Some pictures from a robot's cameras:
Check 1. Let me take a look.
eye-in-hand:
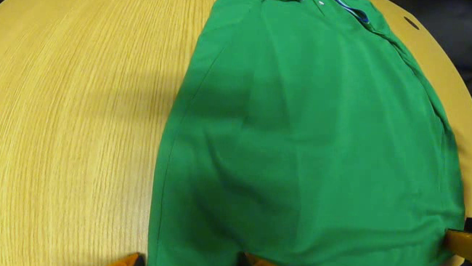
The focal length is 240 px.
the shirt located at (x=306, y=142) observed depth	17.8cm.
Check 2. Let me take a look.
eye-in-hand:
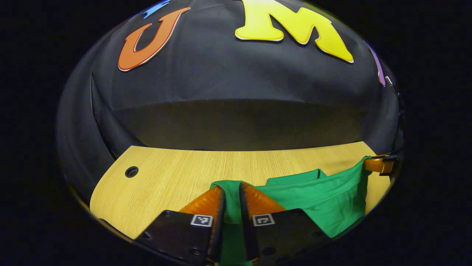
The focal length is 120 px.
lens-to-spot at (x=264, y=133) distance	28.7cm.
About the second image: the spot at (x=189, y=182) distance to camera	23.5cm.
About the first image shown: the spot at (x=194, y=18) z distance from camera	23.5cm.
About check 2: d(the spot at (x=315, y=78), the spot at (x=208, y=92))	25.1cm.
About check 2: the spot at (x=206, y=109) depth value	25.6cm.
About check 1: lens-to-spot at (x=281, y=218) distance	14.7cm.
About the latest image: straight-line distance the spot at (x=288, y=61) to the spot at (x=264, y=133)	20.7cm.
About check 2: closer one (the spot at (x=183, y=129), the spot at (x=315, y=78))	The spot at (x=315, y=78).
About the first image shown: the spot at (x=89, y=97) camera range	16.6cm.
